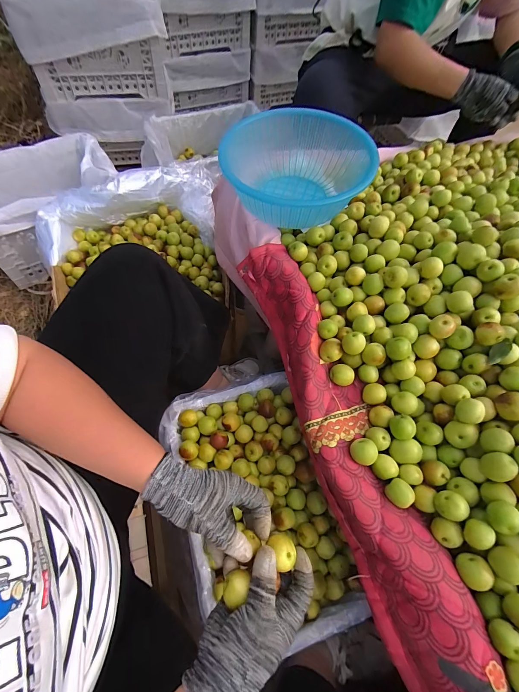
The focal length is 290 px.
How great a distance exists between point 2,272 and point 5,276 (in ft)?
0.050

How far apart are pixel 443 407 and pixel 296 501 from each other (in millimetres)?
283

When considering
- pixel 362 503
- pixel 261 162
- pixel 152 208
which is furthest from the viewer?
pixel 152 208

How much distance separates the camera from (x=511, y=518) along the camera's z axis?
323 mm

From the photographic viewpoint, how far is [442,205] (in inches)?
23.97

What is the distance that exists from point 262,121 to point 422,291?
46.4cm

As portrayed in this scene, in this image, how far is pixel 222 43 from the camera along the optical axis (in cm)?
123.4

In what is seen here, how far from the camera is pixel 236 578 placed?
276 millimetres

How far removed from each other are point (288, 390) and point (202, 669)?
429 millimetres

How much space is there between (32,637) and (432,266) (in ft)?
1.952

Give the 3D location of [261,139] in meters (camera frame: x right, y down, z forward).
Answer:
(0.002, -0.427, 0.650)

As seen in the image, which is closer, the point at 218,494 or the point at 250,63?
the point at 218,494

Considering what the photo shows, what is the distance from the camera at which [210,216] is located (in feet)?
2.766

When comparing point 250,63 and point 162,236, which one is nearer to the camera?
point 162,236

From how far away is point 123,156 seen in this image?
1253mm

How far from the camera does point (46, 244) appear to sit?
0.720 metres

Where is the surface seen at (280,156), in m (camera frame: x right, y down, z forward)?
(0.044, -0.410, 0.681)

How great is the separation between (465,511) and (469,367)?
0.649 ft

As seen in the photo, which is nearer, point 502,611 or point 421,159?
point 502,611

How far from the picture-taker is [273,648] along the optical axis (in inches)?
9.48

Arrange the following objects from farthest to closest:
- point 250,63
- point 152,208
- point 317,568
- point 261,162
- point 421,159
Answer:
point 250,63 → point 152,208 → point 421,159 → point 261,162 → point 317,568

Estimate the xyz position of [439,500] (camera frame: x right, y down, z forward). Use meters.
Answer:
(0.219, 0.192, 0.357)

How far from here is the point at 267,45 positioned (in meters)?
1.297
